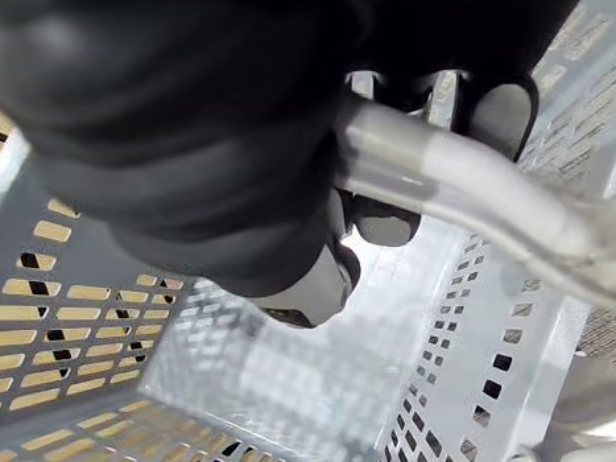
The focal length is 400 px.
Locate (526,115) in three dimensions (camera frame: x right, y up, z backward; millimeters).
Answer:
(49, 26, -88)

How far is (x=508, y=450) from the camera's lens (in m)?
0.154

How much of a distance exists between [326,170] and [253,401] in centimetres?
32.7

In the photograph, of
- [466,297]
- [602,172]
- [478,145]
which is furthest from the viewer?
[466,297]

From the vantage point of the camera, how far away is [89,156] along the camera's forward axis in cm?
5.2

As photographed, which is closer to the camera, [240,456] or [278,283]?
[278,283]

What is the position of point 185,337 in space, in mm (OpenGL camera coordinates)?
(-110, -96, -358)

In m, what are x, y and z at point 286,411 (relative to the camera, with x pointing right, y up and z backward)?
(-0.019, -0.160, -0.342)

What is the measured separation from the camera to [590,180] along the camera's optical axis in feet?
0.597

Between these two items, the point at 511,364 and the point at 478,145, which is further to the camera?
the point at 511,364

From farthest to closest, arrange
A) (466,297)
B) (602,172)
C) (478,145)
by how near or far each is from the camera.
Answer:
(466,297)
(602,172)
(478,145)

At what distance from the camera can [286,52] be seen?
0.050m

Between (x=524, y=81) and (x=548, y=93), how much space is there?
21.8cm

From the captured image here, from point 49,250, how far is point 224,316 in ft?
0.550

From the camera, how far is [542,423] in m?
0.152

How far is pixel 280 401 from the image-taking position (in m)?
0.345

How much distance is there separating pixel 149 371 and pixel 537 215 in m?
0.357

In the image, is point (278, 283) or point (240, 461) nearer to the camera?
point (278, 283)

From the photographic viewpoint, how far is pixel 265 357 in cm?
35.3

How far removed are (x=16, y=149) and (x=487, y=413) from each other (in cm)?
25.2

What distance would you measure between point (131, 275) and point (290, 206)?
0.258m

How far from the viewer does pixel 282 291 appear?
87 millimetres

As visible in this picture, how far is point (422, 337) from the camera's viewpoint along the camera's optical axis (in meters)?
0.339
